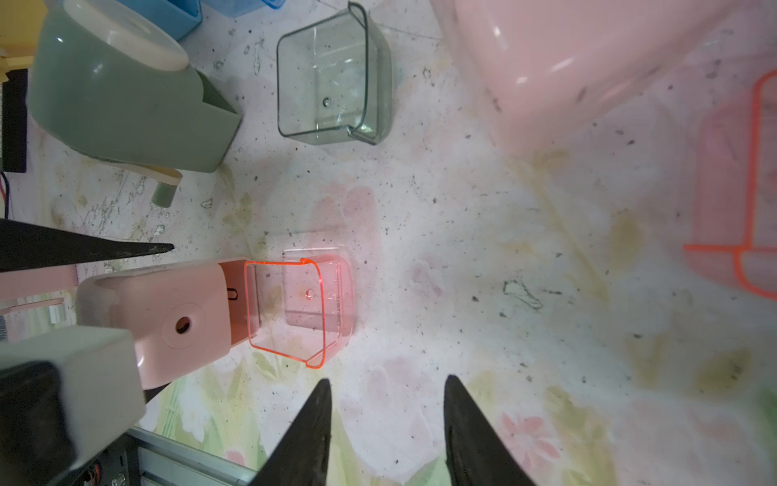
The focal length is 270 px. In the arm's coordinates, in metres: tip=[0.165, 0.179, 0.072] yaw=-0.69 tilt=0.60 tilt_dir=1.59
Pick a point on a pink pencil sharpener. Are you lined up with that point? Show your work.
Pink pencil sharpener: at (168, 319)
Spot straight below the gripper: (431, 334)
Gap right in the picture ≈ -0.118 m
Gap up in the picture ≈ 0.010 m
Picture right, in the arm's axes = (cos(yaw), sin(yaw)) = (cos(-0.69), sin(-0.69)) = (0.771, -0.637)
Picture up, in the arm's axes = (-sin(yaw), cos(yaw)) = (0.637, 0.771)
Move = gap right * picture right + gap up * picture up = -0.118 * (0.771, -0.637) + 0.010 * (0.637, 0.771) = (-0.085, 0.083) m
Goal = tip + move = (0.165, 0.179) + (-0.085, 0.083) = (0.080, 0.262) m
Length of the move = sqrt((-0.085)^2 + 0.083^2) = 0.119 m
Lined up (within 0.02 m)? 0.119 >= 0.02, so no
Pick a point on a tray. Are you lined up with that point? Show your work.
Tray: at (298, 308)
Spot straight below the gripper: (431, 334)
Gap right in the picture ≈ -0.093 m
Gap up in the picture ≈ 0.003 m
Picture right, in the arm's axes = (cos(yaw), sin(yaw)) = (cos(-0.69), sin(-0.69)) = (0.771, -0.637)
Picture up, in the arm's axes = (-sin(yaw), cos(yaw)) = (0.637, 0.771)
Move = gap right * picture right + gap up * picture up = -0.093 * (0.771, -0.637) + 0.003 * (0.637, 0.771) = (-0.070, 0.062) m
Goal = tip + move = (0.165, 0.179) + (-0.070, 0.062) = (0.095, 0.241) m
Length of the move = sqrt((-0.070)^2 + 0.062^2) = 0.094 m
Lined up (within 0.02 m)? 0.094 >= 0.02, so no
